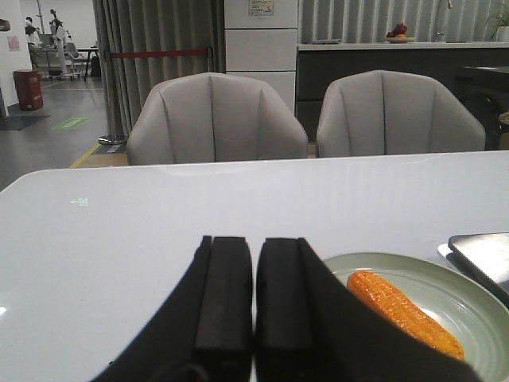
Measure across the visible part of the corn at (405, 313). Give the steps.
Actual span ≈ 12.1 cm
Edges: (351, 274), (464, 356)
Apparent span = √((464 - 351)² + (356 - 274)²) = 140 px
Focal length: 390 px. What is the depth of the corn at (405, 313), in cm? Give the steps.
Distance = focal length × actual span / apparent span = 390 × 12.1 / 140 = 33.7 cm
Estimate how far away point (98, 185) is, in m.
0.748
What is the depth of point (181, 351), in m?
0.067
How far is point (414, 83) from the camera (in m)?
1.191
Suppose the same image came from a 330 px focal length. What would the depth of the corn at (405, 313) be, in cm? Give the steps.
Distance = focal length × actual span / apparent span = 330 × 12.1 / 140 = 28.5 cm
